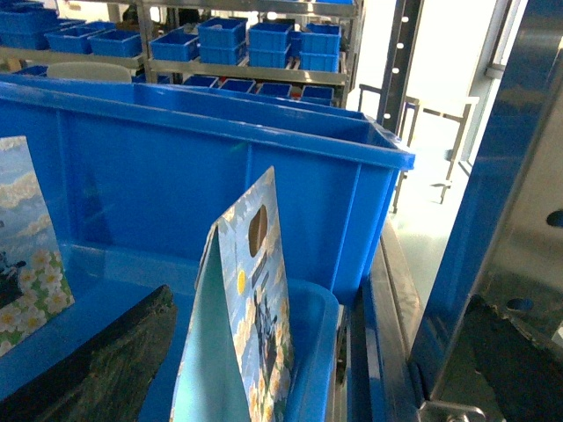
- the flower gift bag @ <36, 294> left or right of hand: Left
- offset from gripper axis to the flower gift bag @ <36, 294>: Left 23 centimeters; down 13 centimeters
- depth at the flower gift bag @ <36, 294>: 29 centimeters
